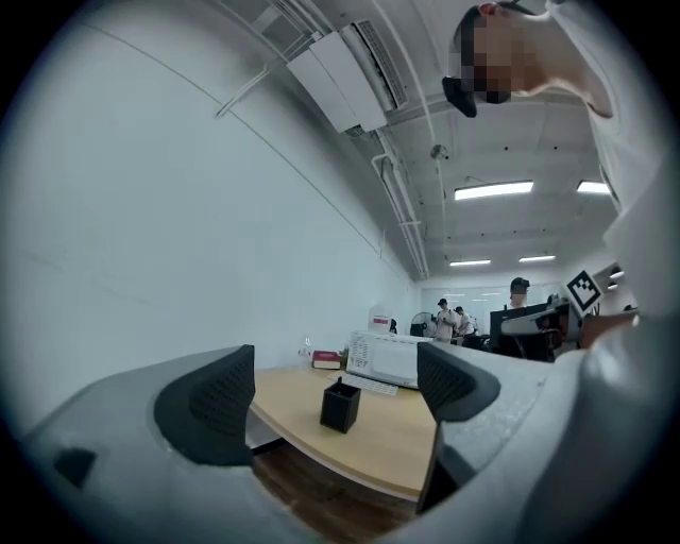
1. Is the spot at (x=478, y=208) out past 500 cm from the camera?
no
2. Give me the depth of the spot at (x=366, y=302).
213.5 cm
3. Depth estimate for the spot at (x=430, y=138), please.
188.6 cm
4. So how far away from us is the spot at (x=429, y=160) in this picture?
230.2 cm
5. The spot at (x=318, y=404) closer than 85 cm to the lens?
yes
